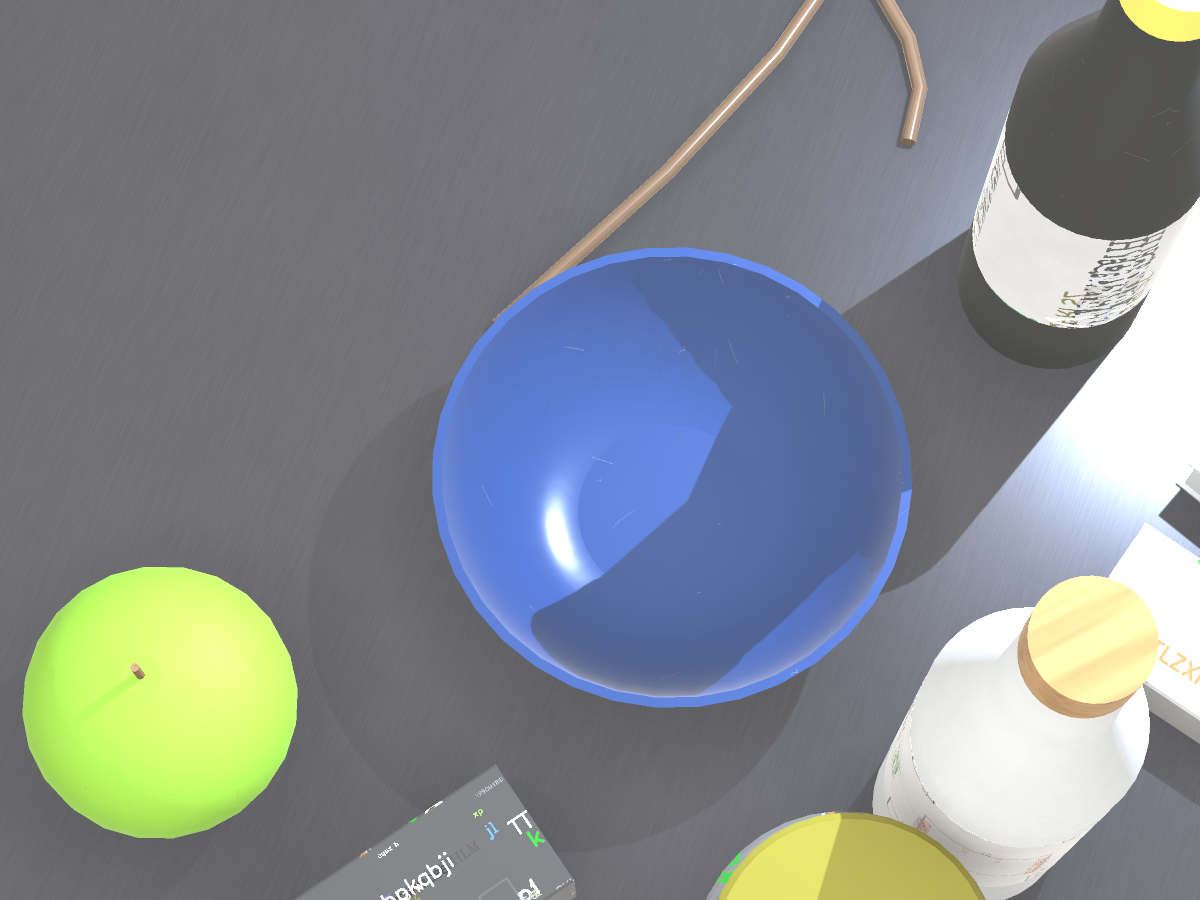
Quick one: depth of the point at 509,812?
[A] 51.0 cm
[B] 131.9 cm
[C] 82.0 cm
[C]

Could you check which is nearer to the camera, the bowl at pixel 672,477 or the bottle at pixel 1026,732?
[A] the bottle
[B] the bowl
[A]

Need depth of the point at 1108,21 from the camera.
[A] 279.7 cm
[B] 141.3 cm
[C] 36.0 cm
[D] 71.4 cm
[D]

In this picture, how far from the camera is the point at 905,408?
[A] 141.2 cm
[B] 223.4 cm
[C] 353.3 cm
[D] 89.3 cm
[D]

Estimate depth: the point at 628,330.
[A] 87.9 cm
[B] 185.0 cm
[A]

